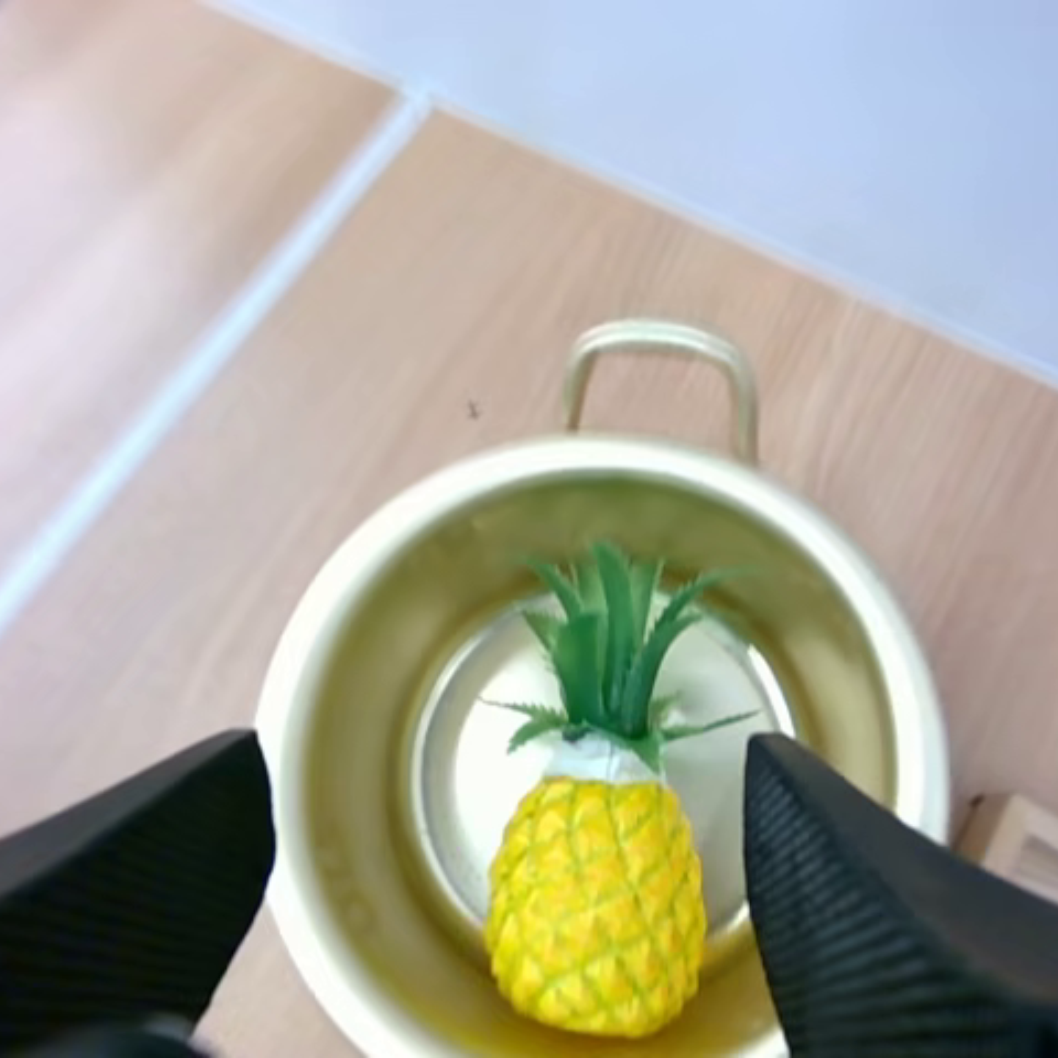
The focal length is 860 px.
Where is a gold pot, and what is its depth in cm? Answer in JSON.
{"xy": [400, 787], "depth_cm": 25.8}
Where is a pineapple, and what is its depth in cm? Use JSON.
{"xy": [594, 926], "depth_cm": 19.8}
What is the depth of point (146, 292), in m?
0.342
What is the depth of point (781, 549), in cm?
22.3
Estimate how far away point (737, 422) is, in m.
0.304
